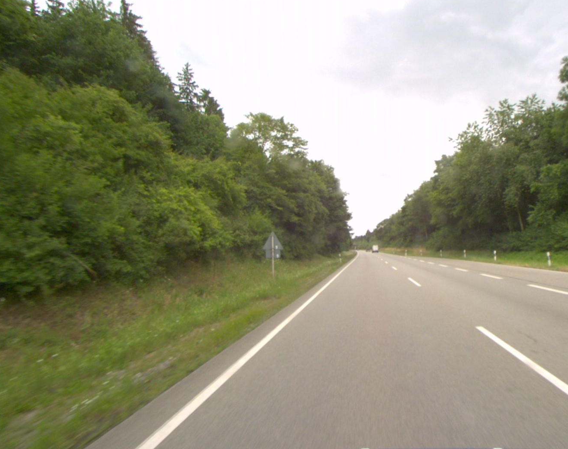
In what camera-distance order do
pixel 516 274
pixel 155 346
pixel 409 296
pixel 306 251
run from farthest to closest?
pixel 306 251 > pixel 516 274 > pixel 409 296 > pixel 155 346

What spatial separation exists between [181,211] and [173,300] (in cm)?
316

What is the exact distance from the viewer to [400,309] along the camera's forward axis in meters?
9.90

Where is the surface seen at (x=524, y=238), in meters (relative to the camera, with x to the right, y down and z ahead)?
(23.22, 1.18, 33.76)

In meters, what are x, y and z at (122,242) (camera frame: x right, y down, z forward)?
(-4.24, 0.54, 12.06)

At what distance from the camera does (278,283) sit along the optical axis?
15.9 meters

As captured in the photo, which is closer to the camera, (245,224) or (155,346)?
(155,346)

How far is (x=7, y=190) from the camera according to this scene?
874 centimetres

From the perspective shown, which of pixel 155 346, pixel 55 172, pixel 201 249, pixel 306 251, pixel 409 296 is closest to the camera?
pixel 155 346

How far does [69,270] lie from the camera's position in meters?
9.32

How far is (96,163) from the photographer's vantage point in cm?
1224

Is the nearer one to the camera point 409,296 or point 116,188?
point 409,296

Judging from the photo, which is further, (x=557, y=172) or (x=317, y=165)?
(x=317, y=165)

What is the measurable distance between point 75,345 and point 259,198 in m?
22.6

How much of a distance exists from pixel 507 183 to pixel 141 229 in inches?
1573

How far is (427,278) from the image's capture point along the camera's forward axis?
18.9 meters

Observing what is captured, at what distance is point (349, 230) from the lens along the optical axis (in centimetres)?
6671

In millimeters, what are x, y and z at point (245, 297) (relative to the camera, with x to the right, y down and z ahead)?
(-1217, 2613, 14485)

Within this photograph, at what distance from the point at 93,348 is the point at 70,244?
306 centimetres

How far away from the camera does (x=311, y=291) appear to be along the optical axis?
1592cm

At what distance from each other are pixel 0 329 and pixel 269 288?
29.4 feet

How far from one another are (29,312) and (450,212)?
5145 centimetres

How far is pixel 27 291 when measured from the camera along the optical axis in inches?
336
